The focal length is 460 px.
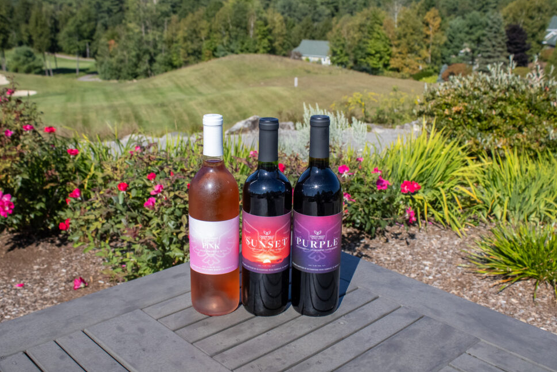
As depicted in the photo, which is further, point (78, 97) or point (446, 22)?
point (446, 22)

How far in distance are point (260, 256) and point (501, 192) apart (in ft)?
12.9

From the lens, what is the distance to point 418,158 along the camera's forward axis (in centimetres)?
484

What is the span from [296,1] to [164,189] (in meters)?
76.1

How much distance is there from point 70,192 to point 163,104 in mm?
25288

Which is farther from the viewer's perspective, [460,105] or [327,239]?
[460,105]

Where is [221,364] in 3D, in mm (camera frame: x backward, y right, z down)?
(-1204, -152, 470)

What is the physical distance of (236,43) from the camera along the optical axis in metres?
54.5

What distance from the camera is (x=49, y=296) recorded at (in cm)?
339

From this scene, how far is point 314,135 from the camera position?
1321 mm

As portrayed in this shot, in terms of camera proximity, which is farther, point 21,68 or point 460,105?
point 21,68

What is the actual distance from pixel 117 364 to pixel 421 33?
5626 cm

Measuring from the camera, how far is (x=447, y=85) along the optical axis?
7045mm

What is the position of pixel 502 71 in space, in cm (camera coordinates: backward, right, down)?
(-647, 316, -161)

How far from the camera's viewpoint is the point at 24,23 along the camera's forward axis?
57.9m

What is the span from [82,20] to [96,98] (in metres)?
41.2

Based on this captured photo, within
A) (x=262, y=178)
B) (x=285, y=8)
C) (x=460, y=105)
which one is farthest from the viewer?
(x=285, y=8)

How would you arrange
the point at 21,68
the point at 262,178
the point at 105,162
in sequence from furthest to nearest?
the point at 21,68 > the point at 105,162 > the point at 262,178

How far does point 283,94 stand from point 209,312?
28.0 metres

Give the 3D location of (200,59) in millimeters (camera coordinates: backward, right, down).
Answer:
(-56390, -9627, -15530)

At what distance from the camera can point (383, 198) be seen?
158 inches

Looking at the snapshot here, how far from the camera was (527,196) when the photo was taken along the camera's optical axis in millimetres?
4416

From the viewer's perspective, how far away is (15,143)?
4070 mm
